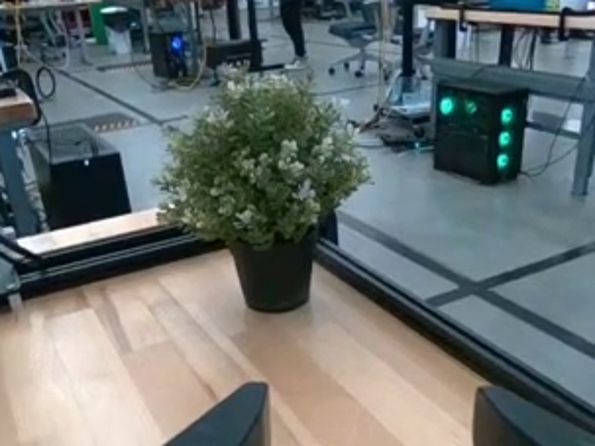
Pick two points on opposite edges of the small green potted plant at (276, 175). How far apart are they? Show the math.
Real span ≈ 15.9 cm
Edge pixels: (214, 239), (338, 113)
Span in the image = √((338 − 214)² + (239 − 113)²) = 177 px
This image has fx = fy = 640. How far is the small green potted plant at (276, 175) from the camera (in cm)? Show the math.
Distance = focal length × real span ÷ span in the image = 640 × 15.9 ÷ 177 = 57.5 cm
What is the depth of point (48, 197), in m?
2.260
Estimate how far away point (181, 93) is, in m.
4.957
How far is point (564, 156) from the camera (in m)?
3.721
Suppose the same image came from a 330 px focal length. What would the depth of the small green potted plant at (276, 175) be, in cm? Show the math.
Distance = focal length × real span ÷ span in the image = 330 × 15.9 ÷ 177 = 29.6 cm
